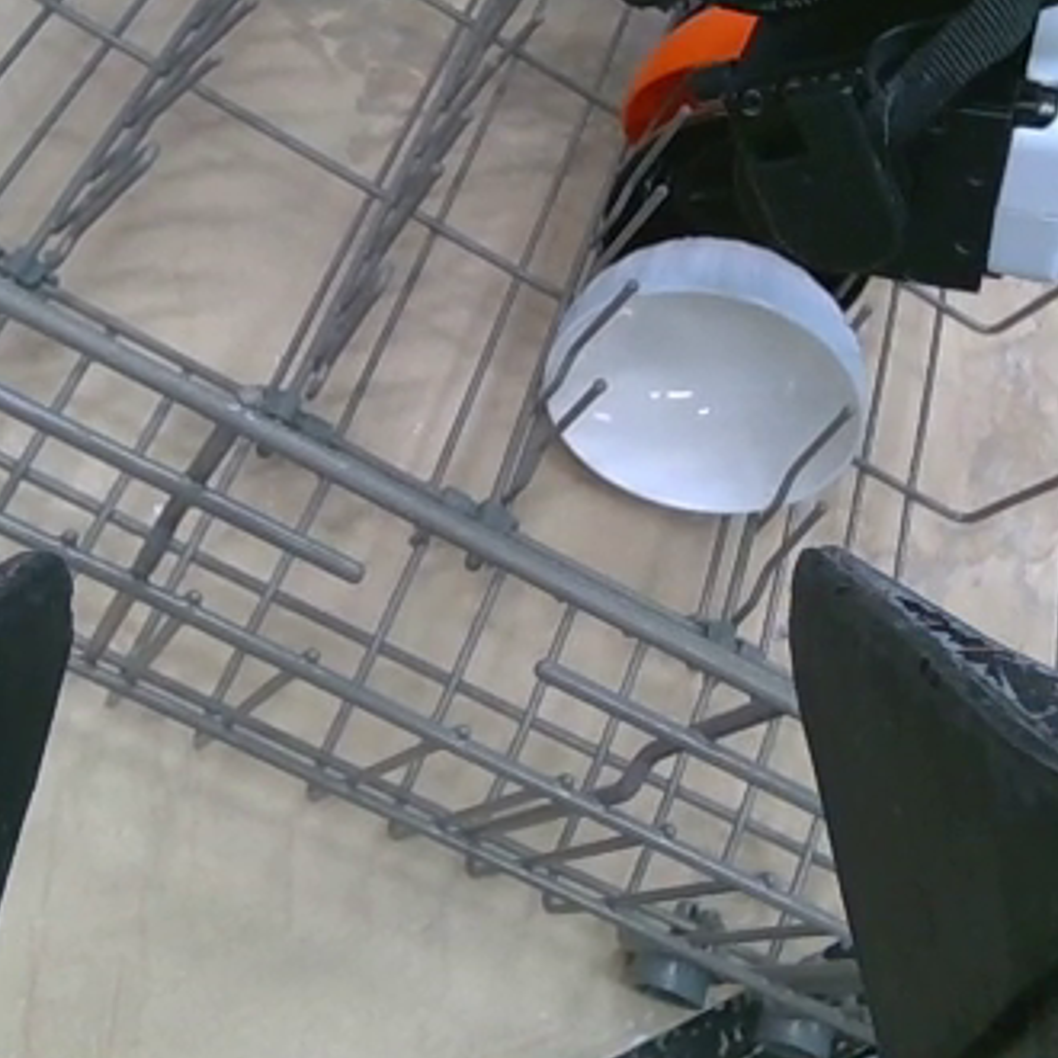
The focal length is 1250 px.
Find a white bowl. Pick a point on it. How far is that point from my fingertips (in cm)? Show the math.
Where the fingertips would meet: at (427, 577), depth ≈ 14.8 cm
White bowl: at (726, 363), depth ≈ 46.4 cm
Forward = object depth - fingertip depth = 46.4 - 14.8 = 31.6 cm
Right of the fingertips ≈ 9.3 cm
Down from the fingertips ≈ -2.6 cm
Straight-line distance = √(forward² + right² + down²) = √(31.6² + 9.3² + (-2.6)²) = 33.0 cm
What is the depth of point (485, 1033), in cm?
41.3
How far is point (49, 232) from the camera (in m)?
0.470
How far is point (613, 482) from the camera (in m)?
0.501
